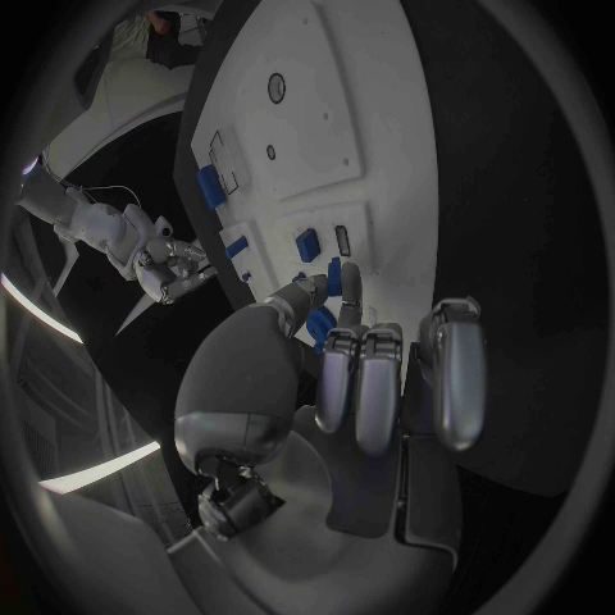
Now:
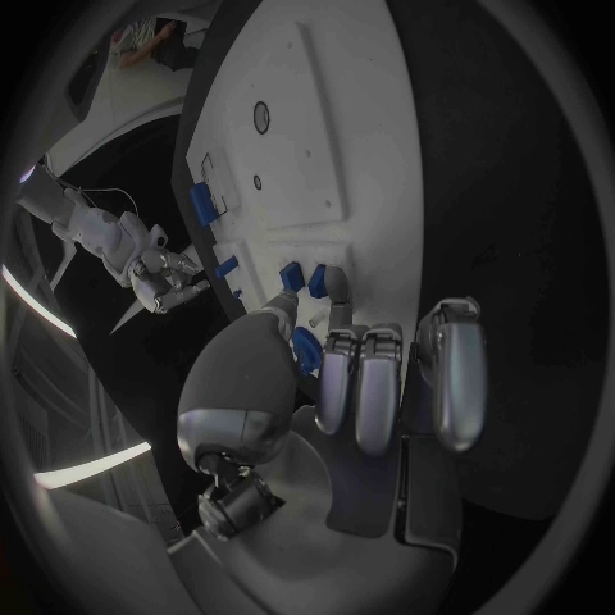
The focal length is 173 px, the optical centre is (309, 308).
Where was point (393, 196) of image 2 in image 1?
[409, 151]
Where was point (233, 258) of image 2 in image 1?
[242, 238]
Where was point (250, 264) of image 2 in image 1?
[260, 242]
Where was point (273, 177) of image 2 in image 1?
[288, 144]
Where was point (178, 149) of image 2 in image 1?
[182, 138]
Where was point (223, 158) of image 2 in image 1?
[233, 135]
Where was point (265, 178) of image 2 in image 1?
[280, 147]
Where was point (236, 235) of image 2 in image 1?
[245, 214]
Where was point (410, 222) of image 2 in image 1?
[426, 174]
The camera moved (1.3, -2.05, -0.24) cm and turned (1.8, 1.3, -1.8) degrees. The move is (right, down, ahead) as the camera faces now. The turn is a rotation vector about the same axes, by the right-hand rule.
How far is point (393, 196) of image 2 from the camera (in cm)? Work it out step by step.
In image 1: (409, 151)
Lens distortion: too large to triangulate
Estimated depth ≈ 8.4 cm
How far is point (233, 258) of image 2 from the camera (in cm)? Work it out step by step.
In image 1: (242, 238)
Lens distortion: too large to triangulate
Estimated depth ≈ 25.3 cm
